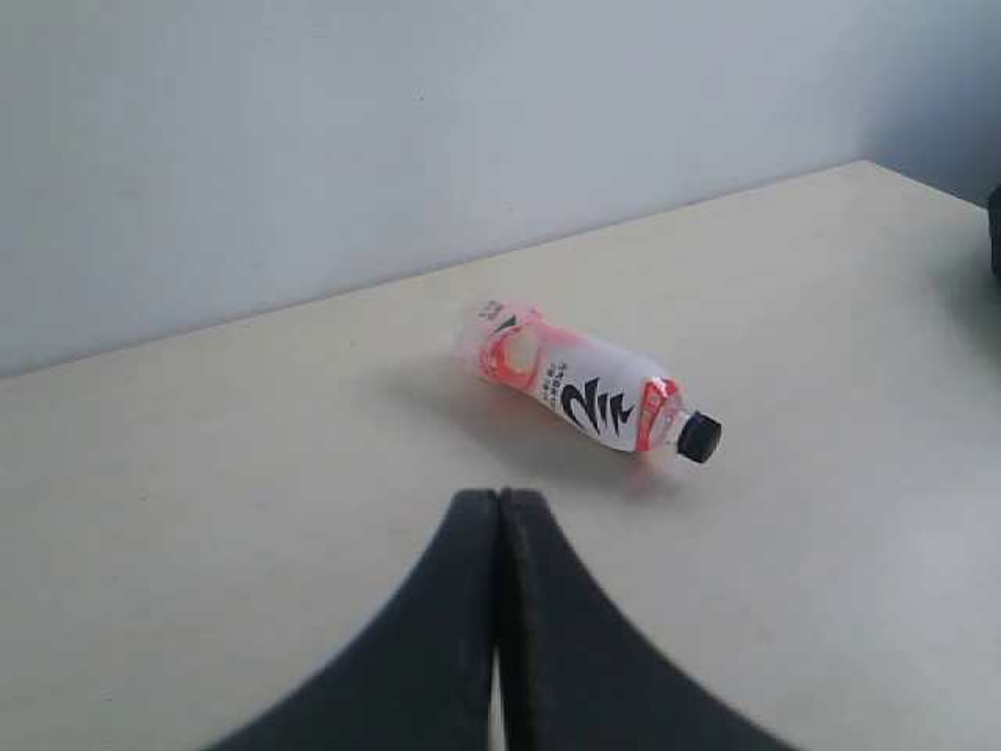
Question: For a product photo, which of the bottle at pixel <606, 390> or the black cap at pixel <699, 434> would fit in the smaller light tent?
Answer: the black cap

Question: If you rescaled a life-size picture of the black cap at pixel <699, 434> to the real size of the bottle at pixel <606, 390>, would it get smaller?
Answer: no

